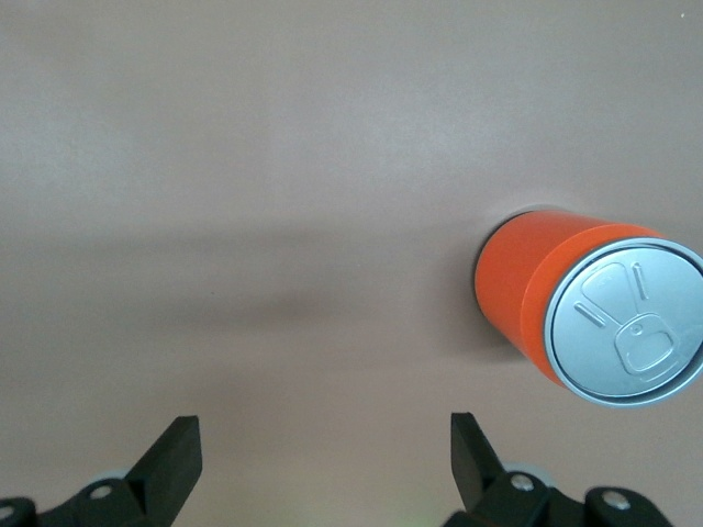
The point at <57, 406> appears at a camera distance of 62.3 cm.
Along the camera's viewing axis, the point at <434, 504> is 66.1 cm out.
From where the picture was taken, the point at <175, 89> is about 53.4 cm away.
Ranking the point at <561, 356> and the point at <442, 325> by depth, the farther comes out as the point at <442, 325>.
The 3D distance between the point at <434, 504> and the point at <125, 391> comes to 50.0 cm.
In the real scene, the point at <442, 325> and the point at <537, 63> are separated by 36.2 cm, point to point.
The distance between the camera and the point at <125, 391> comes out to 61.9 cm.
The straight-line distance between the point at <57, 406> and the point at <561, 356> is 68.5 cm.
